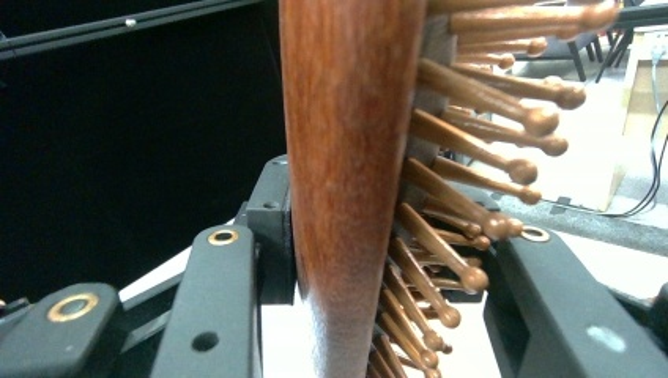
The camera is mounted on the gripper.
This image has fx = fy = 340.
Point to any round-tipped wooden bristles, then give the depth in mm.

(471, 145), 60mm

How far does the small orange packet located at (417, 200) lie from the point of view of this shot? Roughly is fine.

No small orange packet in this image.

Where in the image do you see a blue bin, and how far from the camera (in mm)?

Blue bin not visible.

